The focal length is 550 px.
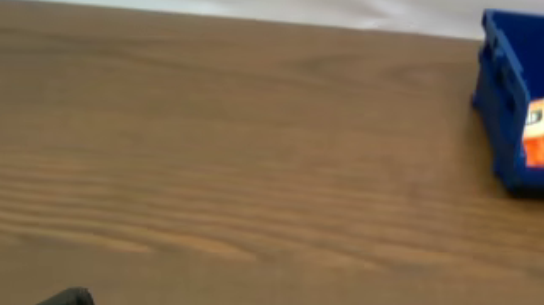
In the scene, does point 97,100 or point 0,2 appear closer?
point 97,100

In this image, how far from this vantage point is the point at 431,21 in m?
0.579

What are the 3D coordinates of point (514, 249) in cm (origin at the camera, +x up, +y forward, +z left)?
(-6.2, 33.0, -15.2)

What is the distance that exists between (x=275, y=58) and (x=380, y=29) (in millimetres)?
138

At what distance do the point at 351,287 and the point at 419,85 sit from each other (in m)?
0.251

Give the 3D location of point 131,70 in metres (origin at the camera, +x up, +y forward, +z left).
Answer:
(0.075, 0.515, 0.124)

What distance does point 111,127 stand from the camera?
1.440 feet

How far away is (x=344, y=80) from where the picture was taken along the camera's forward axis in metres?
0.505

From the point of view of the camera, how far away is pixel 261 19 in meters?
0.613

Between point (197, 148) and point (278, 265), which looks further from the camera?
point (197, 148)

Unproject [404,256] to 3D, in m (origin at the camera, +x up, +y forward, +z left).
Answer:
(-0.063, 0.328, -0.080)

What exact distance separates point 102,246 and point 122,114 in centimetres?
14.6

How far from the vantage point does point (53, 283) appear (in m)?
0.316

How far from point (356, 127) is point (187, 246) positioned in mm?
173

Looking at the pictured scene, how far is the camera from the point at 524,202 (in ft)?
1.200

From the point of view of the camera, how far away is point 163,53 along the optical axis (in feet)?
1.789

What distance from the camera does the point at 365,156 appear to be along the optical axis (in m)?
0.410

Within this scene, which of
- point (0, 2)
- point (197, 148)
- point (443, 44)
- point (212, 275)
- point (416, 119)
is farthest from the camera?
point (0, 2)

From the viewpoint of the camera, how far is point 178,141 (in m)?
0.424

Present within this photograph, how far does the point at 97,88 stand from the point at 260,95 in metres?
0.137

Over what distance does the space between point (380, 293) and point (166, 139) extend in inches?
8.01

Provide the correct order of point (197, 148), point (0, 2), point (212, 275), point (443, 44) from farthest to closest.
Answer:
1. point (0, 2)
2. point (443, 44)
3. point (197, 148)
4. point (212, 275)

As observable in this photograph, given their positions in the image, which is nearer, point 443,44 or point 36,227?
point 36,227
